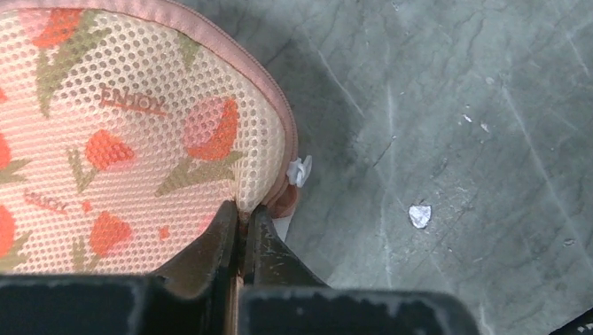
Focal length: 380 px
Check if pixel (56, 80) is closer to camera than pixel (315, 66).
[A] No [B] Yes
[B] Yes
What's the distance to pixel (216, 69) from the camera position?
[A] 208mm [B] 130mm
[B] 130mm
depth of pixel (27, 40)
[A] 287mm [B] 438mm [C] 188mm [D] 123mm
[D] 123mm
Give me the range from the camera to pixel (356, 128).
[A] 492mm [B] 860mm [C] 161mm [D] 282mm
[C] 161mm
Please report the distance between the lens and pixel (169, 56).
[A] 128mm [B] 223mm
[A] 128mm
